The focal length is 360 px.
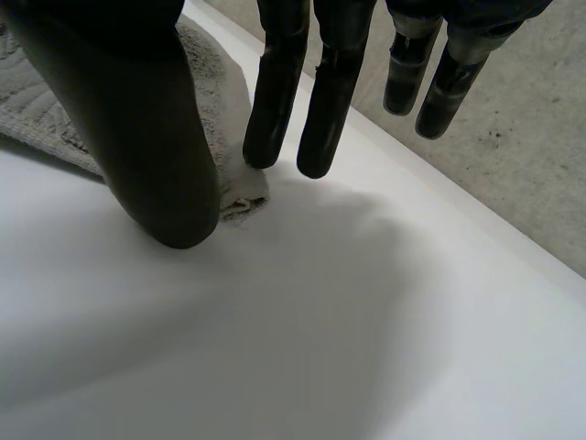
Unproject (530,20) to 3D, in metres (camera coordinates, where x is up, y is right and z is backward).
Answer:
(0.236, 0.289, -0.429)

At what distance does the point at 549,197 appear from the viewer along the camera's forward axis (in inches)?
16.53

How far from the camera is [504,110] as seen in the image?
449mm

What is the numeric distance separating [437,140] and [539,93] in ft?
0.418

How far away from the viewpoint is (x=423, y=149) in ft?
1.698

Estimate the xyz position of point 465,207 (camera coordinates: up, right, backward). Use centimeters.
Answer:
(1.1, 19.9, -40.8)

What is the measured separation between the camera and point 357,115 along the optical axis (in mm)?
543

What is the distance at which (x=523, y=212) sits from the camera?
17.22 inches

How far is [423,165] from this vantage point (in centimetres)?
48.4

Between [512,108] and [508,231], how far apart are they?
0.156 metres

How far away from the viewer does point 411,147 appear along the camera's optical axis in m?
0.528

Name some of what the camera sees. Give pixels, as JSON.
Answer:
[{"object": "towel", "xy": [224, 110]}]

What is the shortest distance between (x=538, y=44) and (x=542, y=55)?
0.015 m

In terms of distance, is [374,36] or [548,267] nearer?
[548,267]

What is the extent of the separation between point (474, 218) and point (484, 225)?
0.039 ft

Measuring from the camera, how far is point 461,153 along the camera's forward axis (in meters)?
0.484
